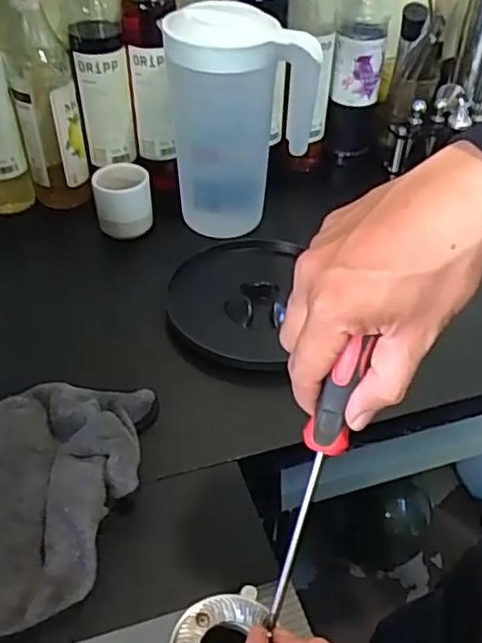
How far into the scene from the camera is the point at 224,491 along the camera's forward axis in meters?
0.529

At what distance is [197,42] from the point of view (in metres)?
0.632

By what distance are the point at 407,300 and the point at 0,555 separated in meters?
0.365

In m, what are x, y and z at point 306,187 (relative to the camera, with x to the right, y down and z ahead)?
(0.097, -0.197, 0.949)

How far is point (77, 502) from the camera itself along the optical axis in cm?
46.8

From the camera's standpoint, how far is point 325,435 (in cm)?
34.7

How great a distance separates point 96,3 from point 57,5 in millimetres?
42

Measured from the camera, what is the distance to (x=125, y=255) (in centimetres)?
79.1

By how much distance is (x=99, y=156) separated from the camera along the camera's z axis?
2.737 feet

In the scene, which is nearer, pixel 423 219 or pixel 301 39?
pixel 423 219

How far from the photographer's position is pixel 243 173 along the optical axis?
81.4 cm

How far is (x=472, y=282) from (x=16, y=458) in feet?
1.340

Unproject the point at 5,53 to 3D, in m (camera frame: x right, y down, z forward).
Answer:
(-0.256, -0.291, 0.716)

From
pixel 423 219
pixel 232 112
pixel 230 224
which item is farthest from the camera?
pixel 230 224

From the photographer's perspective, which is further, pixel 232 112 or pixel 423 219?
pixel 232 112

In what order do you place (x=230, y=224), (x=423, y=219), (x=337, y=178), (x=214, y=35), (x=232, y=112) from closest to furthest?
(x=423, y=219), (x=214, y=35), (x=232, y=112), (x=230, y=224), (x=337, y=178)

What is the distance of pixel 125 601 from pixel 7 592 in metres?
0.087

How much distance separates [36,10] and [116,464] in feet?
1.631

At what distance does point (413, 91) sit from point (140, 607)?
769 millimetres

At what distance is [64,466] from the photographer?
493 millimetres

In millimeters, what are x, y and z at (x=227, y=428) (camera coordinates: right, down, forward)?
(-15, 120, 708)

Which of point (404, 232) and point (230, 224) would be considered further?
point (230, 224)

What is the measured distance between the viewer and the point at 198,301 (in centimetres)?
69.2
